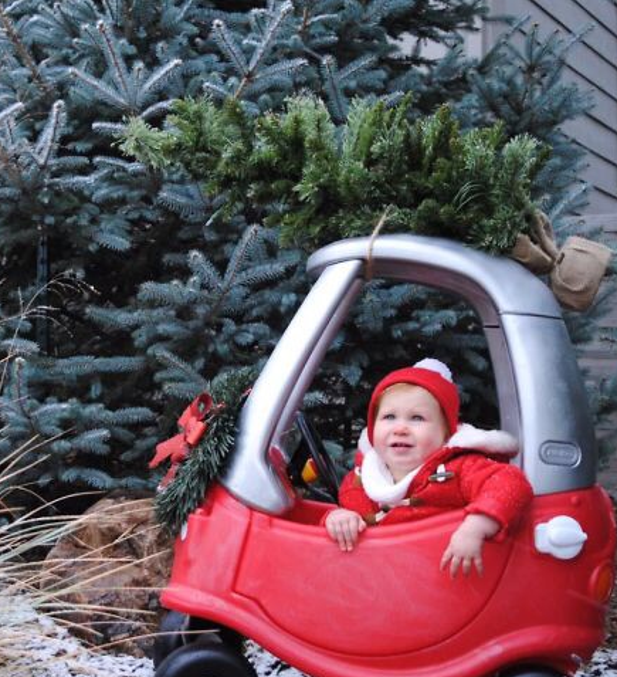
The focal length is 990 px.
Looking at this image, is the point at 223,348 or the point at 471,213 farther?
the point at 223,348

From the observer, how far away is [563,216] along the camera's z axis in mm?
3619

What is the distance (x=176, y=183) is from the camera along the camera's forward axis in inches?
128

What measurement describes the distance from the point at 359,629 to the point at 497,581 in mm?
297

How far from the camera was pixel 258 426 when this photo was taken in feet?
7.00

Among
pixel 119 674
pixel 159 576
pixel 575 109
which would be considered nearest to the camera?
pixel 119 674

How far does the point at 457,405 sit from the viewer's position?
88.5 inches

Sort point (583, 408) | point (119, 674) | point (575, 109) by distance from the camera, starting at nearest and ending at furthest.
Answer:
1. point (583, 408)
2. point (119, 674)
3. point (575, 109)

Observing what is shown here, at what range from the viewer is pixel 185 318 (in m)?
3.23

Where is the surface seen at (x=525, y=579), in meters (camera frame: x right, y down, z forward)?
(0.44, 0.49, 1.99)

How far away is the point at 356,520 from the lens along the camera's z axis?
2.02 m

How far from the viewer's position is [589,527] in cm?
202

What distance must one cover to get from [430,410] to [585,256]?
48 centimetres

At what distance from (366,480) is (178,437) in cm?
44

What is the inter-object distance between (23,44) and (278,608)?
6.99 feet

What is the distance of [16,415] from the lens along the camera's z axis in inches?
118

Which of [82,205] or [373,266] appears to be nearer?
[373,266]

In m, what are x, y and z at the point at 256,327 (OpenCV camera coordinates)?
(-0.17, -0.04, 3.14)

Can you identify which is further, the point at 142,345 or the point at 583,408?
the point at 142,345

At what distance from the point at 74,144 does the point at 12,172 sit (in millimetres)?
295

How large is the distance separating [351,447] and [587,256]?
1.59m

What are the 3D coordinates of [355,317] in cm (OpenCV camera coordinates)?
(15, -7, 327)

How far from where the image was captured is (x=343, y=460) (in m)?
3.26
